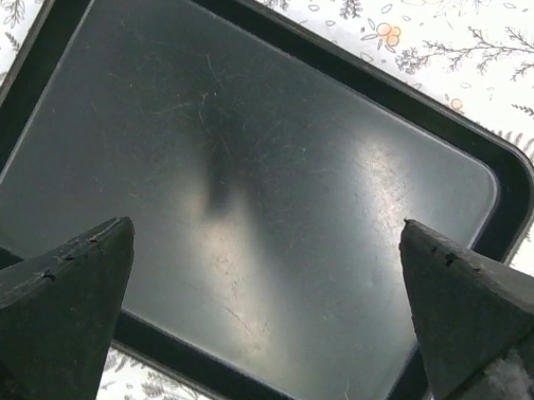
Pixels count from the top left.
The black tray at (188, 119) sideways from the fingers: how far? left 54 mm
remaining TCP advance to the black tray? about 147 mm
